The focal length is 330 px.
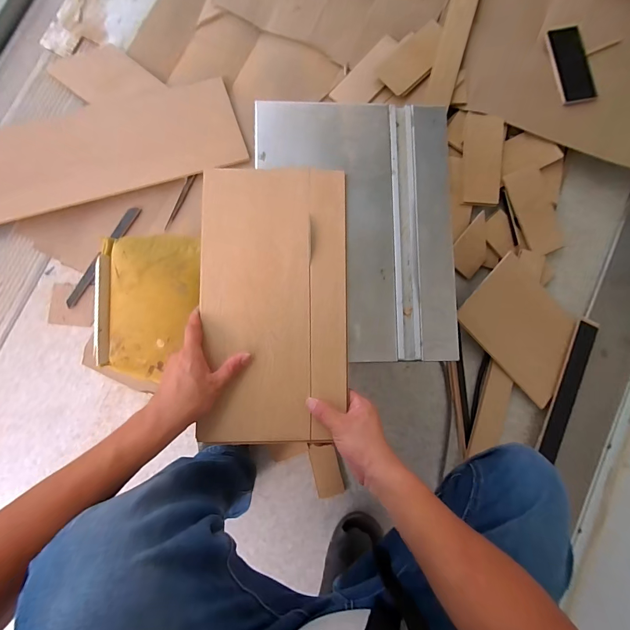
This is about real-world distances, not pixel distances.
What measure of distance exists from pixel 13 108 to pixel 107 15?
1.056 feet

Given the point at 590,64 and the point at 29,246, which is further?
the point at 590,64

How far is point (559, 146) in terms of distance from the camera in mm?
829

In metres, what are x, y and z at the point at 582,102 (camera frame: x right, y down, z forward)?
(0.694, -0.552, 0.855)

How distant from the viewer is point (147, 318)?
0.493 meters

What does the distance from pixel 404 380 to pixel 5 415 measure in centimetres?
89.3

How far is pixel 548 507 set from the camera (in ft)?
1.582

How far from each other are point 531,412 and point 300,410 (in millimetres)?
637

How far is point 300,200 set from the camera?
1.589ft

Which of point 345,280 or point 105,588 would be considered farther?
point 345,280

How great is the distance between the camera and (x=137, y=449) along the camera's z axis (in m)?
0.373

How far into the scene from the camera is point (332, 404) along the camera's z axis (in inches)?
18.23

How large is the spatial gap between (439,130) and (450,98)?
1.283 ft

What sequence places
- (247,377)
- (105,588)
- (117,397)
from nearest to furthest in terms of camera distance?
1. (105,588)
2. (247,377)
3. (117,397)

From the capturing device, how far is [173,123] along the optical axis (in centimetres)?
80.8

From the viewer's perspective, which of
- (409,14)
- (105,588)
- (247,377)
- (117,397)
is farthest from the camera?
(409,14)

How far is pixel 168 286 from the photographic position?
0.497 metres

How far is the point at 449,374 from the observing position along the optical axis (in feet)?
2.580

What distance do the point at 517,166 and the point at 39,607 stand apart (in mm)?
1055

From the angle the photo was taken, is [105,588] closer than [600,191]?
Yes

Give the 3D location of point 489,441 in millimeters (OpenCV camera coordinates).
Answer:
(392, 283, 740)

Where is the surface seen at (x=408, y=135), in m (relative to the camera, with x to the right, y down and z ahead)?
(0.148, -0.284, 0.523)

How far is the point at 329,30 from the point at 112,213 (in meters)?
0.709
